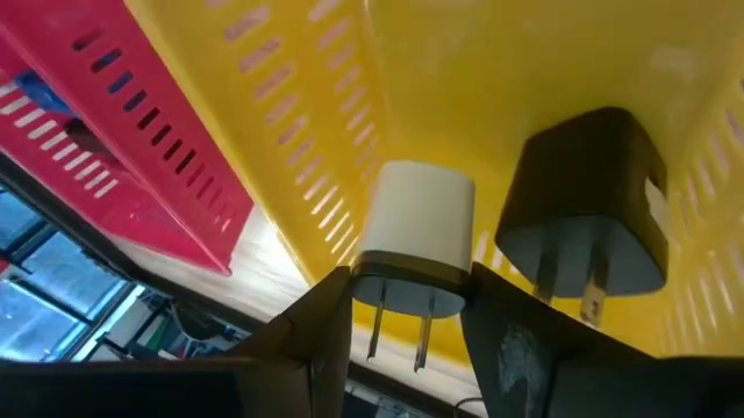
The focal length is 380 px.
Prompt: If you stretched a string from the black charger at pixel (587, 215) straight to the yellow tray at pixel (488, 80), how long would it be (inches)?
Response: Somewhere around 2.0 in.

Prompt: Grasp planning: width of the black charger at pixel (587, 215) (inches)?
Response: Around 1.9 in across.

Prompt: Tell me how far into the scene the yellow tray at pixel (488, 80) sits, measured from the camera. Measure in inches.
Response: I'd say 4.4 in.

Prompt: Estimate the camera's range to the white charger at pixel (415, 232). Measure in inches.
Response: Looks like 3.5 in.

